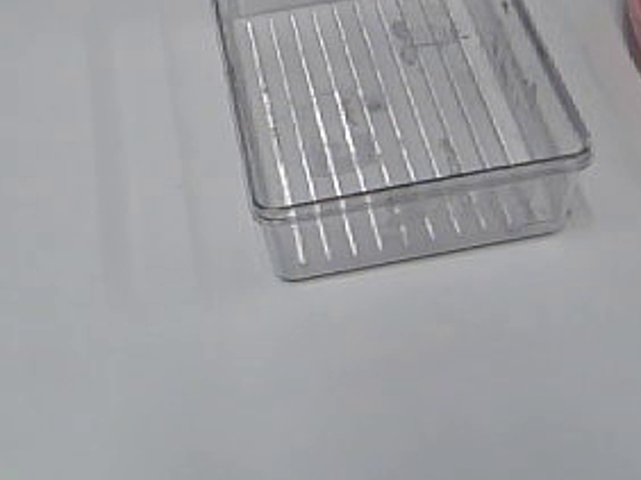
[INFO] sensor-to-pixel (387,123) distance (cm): 51.5
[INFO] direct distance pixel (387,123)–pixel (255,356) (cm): 13.8
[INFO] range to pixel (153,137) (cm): 52.0
